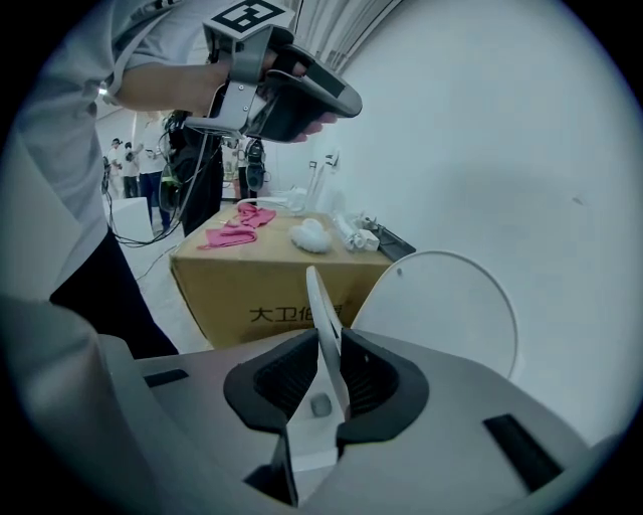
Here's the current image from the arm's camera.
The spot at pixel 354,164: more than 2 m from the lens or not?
No
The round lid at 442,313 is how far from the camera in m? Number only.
0.228
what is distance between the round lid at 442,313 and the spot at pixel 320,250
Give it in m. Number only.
0.367
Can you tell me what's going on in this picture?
A gripper's jaws point toward a cardboard box topped with pink cloth, a white bundle and other items, while a person in a white top holds a handheld device with a square black-and-white marker beside a white wall.
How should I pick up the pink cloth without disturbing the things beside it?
Pinch a loose fold and lift gently.
